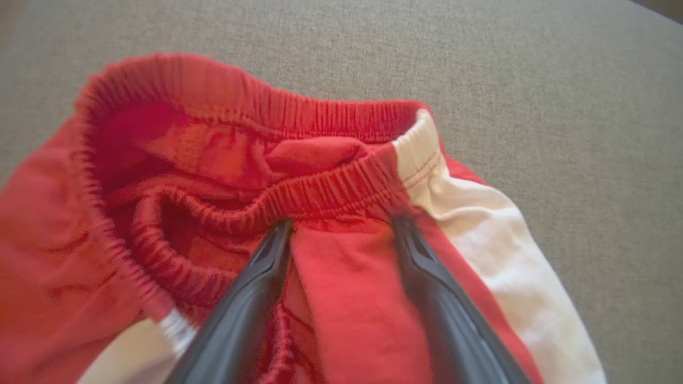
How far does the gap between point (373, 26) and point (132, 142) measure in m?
0.11

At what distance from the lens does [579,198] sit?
4.54 inches

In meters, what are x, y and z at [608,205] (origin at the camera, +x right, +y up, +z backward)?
(0.126, -0.001, -0.118)

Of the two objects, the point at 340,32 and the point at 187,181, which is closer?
the point at 187,181

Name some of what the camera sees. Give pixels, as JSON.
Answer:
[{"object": "crumpled red-and-white garment", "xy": [213, 154]}]

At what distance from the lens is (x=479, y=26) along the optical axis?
12.5 cm

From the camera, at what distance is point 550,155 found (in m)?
0.12

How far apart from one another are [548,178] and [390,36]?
9.6 centimetres

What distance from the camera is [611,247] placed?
0.375 feet

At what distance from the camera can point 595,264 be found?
0.11 m

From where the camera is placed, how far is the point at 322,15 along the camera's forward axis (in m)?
0.12

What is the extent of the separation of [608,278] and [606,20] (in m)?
0.15

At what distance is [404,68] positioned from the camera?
0.375ft

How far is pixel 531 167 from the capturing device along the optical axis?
11.4cm

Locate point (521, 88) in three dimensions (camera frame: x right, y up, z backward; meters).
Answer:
(0.086, 0.055, -0.121)

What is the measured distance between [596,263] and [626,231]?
0.03 meters

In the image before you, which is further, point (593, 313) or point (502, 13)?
point (502, 13)

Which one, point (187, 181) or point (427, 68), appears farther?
point (427, 68)
